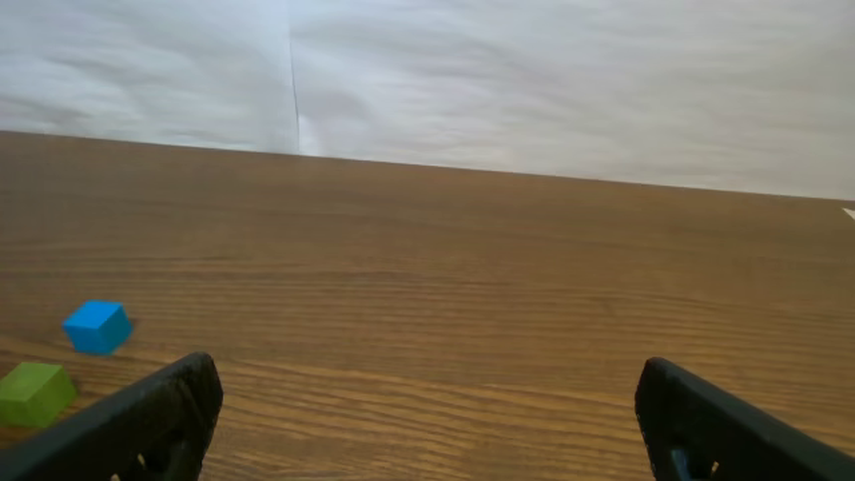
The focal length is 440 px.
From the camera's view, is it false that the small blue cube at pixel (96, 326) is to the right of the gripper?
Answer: yes
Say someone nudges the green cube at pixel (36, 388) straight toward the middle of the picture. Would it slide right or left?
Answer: right
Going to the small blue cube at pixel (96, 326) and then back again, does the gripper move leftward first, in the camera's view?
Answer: yes
